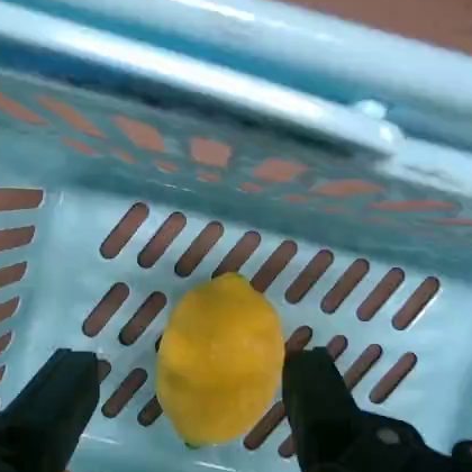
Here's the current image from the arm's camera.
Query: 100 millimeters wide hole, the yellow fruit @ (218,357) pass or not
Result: Yes.
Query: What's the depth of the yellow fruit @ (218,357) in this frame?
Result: Its depth is about 19.5 centimeters.
